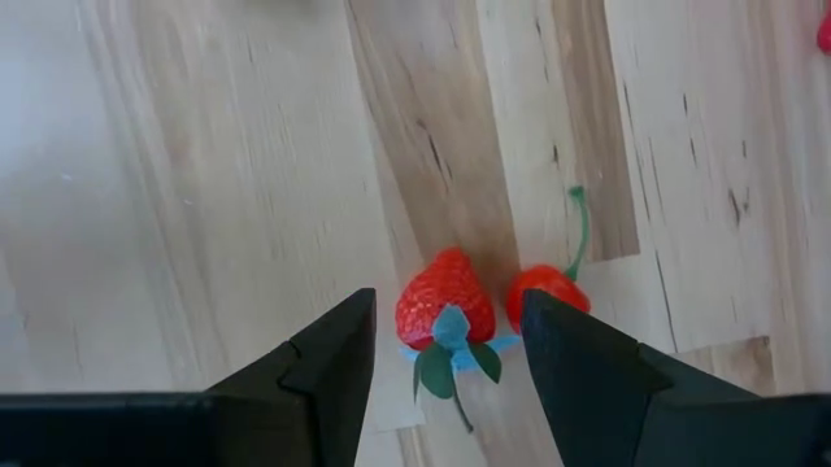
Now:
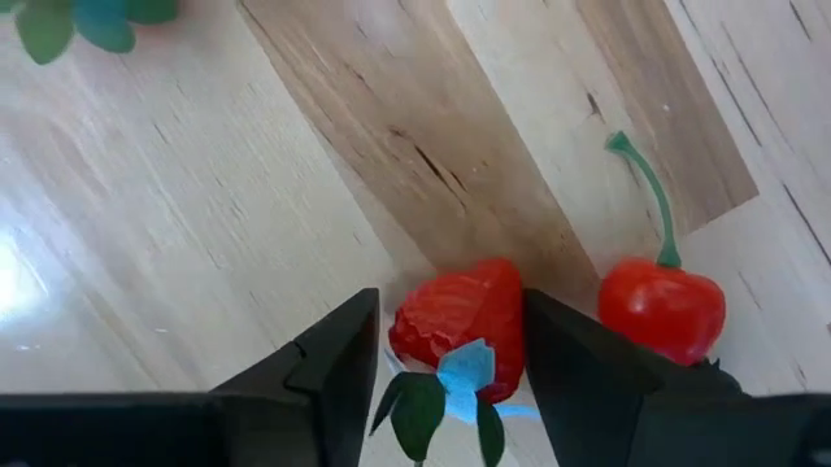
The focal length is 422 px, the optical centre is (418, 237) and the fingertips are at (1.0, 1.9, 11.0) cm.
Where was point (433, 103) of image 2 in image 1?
[451, 112]
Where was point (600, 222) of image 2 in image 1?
[534, 234]
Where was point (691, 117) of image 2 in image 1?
[613, 187]
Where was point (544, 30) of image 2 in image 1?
[540, 95]
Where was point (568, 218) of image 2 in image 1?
[514, 224]
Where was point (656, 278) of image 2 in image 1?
[555, 278]
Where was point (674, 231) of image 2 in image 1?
[581, 259]
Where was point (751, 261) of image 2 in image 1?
[621, 296]
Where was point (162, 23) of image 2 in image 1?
out of view
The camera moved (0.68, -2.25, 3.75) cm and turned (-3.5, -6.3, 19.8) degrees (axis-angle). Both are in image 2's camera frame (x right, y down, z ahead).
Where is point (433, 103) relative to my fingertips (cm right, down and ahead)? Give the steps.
Match in image 1: (451, 112)
Lens distortion: small
Corrected for the turn = (451, 112) rotated by (3.5, 6.3, -19.8) degrees = (448, 71)
Shift in y = 71 − 103 = -32 px
Pixels from centre = 71 − 237 = -166 px
Depth = (focal length × move down − pixels from centre × move ahead) / shift = (422 × (-2.25) − (-166) × 3.75) / (-32) = (-949.5 − (-622.5)) / (-32) = -327 / (-32) = 10.2 cm
Right of the camera = (x − centre x) × depth / focal length = (433 − 418) × 10.2 / 422 = 0.4 cm
Down from the camera = (y − centre y) × depth / focal length = (103 − 237) × 10.2 / 422 = -3.2 cm
Offset = (right, down, depth) − fingertips = (0.4, -3.2, 10.2) − (1.0, 1.9, 11.0) = (-0.6, -5.1, -0.8) cm
Is that point where the fingertips would close? no
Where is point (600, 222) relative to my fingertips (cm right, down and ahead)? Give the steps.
Match in image 1: (534, 234)
Lens distortion: small
Corrected for the turn = (534, 234) rotated by (3.5, 6.3, -19.8) degrees = (573, 159)
Shift in y = 159 − 222 = -63 px
Pixels from centre = 159 − 237 = -78 px
Depth = (focal length × move down − pixels from centre × move ahead) / shift = (422 × (-2.25) − (-78) × 3.75) / (-63) = (-949.5 − (-292.5)) / (-63) = -657 / (-63) = 10.4 cm
Right of the camera = (x − centre x) × depth / focal length = (600 − 418) × 10.4 / 422 = 4.5 cm
Down from the camera = (y − centre y) × depth / focal length = (222 − 237) × 10.4 / 422 = -0.4 cm
Offset = (right, down, depth) − fingertips = (4.5, -0.4, 10.4) − (1.0, 1.9, 11.0) = (3.5, -2.3, -0.6) cm
Is that point where the fingertips would close? no
